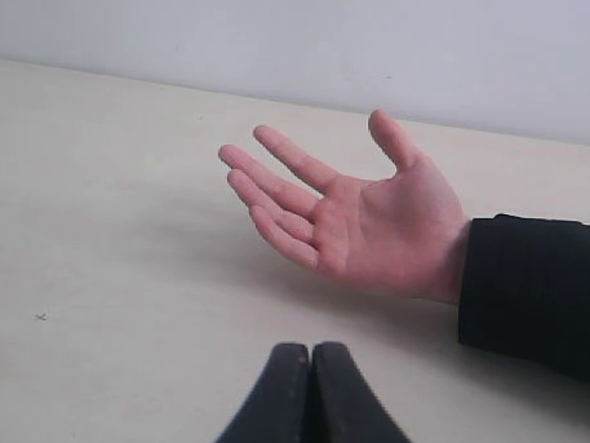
### Tell me the distance between the camera and the surface at (461, 240). Use centimeters.
around 37.6 centimetres

### Tell me which of the surface at (486, 333) and the surface at (369, 66) is more distant from the lens.
the surface at (369, 66)

### the surface at (63, 76) vs the surface at (181, 151), which is further away
the surface at (63, 76)

### From the camera, how far is the surface at (544, 146) in centimeters?
around 65.0 centimetres

### I'd like the distance from the camera to the surface at (198, 69). Use centimeters.
around 74.2 centimetres

### For the log: distance between the surface at (369, 66) and the surface at (486, 333) in centimeters?
around 38.6 centimetres

